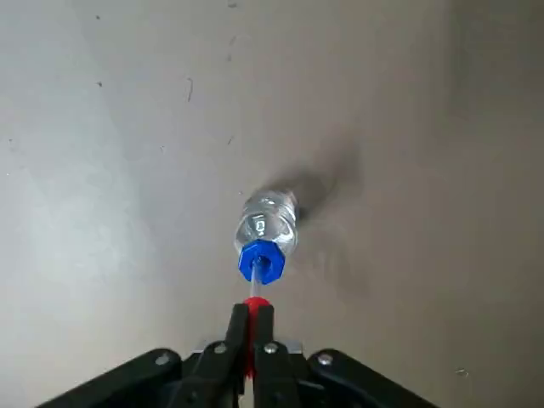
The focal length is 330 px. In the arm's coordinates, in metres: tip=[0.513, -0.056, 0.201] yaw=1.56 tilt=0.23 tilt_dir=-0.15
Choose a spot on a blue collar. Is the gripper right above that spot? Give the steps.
Blue collar: pixel (259, 261)
Where the gripper would land: (268, 213)
Error right in the picture ≈ -0.005 m
Error up in the picture ≈ -0.017 m
Picture right, in the arm's axes = (cos(yaw), sin(yaw)) = (cos(1.56), sin(1.56)) = (0.011, 1.000)
Picture up, in the arm's axes = (-sin(yaw), cos(yaw)) = (-1.000, 0.011)
Move = error right * picture right + error up * picture up = -0.005 * (0.011, 1.000) + (-0.017) * (-1.000, 0.011) = (0.017, -0.005) m
Goal = tip + move = (0.513, -0.056) + (0.017, -0.005) = (0.530, -0.061) m
Distance to move = sqrt(0.017^2 + (-0.005)^2) = 0.018 m
Lined up (within 0.02 m)? 0.018 < 0.02, so yes
